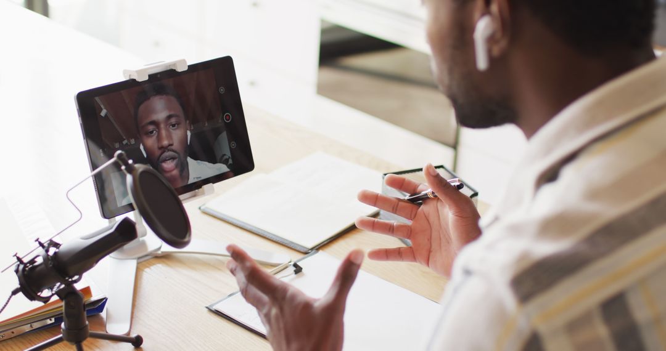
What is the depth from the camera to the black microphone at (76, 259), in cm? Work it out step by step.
Edge pixels: (20, 291), (128, 217)
Physical size across the view ~ 19.2 cm
Size in pixels = sqrt((128 - 20)**2 + (291 - 217)**2) = 131 px
Focal length ~ 670 px
Depth = focal length * physical size / size in pixels = 670 * 19.2 / 131 = 98.2 cm
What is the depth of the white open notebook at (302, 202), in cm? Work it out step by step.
Edge pixels: (200, 210), (382, 175)
Physical size across the view ~ 40.6 cm
Size in pixels = sqrt((382 - 200)**2 + (210 - 175)**2) = 185 px
Depth = focal length * physical size / size in pixels = 670 * 40.6 / 185 = 147.0 cm
